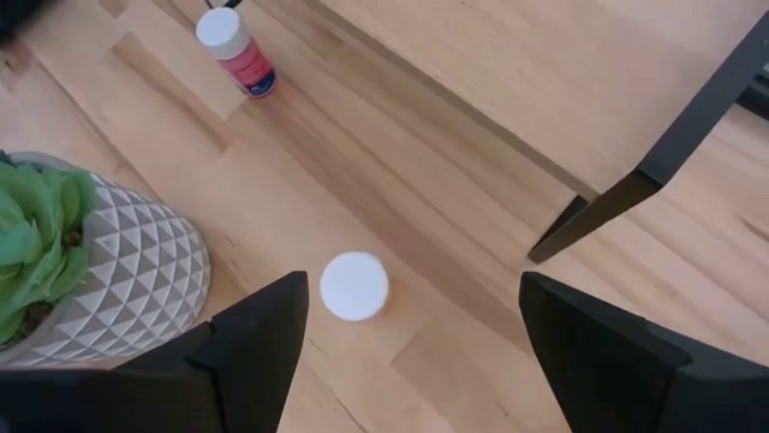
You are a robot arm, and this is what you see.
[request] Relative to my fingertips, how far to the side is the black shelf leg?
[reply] 0.086 metres right
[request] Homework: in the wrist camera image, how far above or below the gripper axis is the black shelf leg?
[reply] 0.016 metres up
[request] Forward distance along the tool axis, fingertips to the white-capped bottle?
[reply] 0.125 metres
